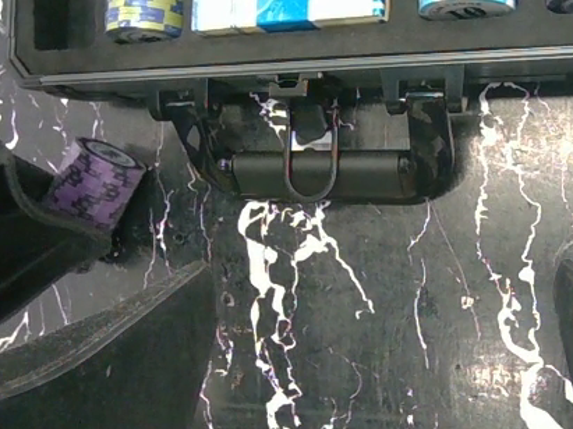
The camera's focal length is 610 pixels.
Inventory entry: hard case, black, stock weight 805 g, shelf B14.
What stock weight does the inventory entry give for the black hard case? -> The entry lists a stock weight of 805 g.
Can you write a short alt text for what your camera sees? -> A black case with a carry handle sits on a black, white-veined marble-look surface, with a purple patterned stack lying nearby.
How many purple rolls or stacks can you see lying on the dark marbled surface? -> There is one purple stack on the surface.
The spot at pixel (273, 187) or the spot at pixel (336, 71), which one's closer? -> Should be the spot at pixel (336, 71).
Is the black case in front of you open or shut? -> The case is open, as you can see items sitting inside it.
